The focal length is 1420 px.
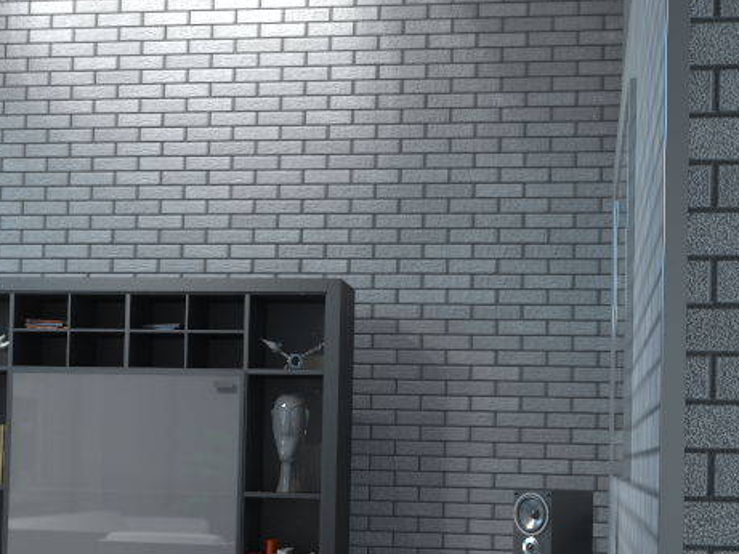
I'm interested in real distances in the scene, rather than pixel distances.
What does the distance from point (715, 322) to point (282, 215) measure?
4.88 m

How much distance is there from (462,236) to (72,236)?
75.7 inches

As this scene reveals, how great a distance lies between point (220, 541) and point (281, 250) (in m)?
1.50

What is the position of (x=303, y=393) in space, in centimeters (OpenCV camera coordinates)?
(-30, 54, 654)

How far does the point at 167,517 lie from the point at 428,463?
1.26m

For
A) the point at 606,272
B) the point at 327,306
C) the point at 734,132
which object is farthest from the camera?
the point at 606,272

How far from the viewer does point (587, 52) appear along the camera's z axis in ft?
22.3

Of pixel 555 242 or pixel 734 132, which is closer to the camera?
pixel 734 132

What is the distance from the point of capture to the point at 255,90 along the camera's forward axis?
7.00m

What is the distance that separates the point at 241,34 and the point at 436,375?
1.93 m

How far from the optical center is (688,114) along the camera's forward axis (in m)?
2.16

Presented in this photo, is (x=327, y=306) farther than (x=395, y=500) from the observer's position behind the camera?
No

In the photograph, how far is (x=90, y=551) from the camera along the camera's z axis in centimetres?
622

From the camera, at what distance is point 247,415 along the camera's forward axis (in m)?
6.23

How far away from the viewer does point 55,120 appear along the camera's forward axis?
23.4 ft

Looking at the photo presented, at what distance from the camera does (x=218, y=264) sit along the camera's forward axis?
6.91 m

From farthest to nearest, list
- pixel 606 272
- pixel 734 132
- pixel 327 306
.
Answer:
pixel 606 272 → pixel 327 306 → pixel 734 132

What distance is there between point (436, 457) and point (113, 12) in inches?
107

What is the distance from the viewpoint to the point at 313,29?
700 cm

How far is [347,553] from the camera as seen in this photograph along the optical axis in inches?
251

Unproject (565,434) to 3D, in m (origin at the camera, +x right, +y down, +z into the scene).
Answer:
(0.91, 0.73, 6.56)

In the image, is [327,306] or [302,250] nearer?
[327,306]

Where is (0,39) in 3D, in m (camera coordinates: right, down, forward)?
(-1.85, -1.18, 7.23)
